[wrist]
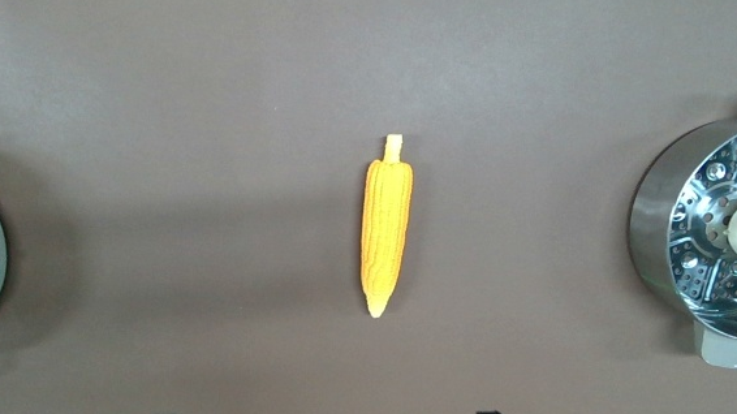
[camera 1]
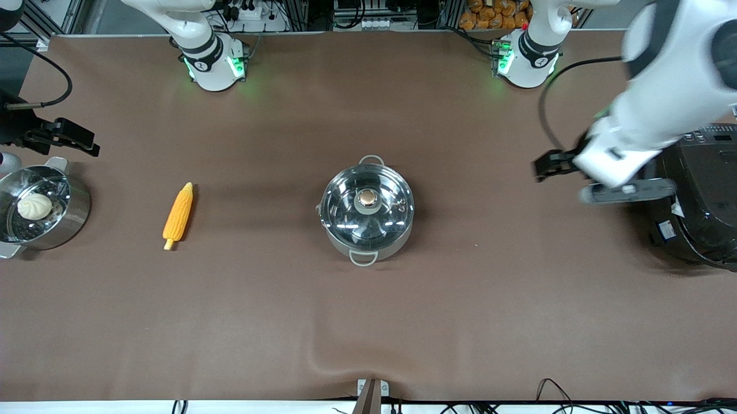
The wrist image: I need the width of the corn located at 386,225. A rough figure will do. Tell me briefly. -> The corn located at 386,225 has a width of 5 cm.
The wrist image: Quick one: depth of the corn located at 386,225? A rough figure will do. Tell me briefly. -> The corn located at 386,225 lies at roughly 55 cm from the camera.
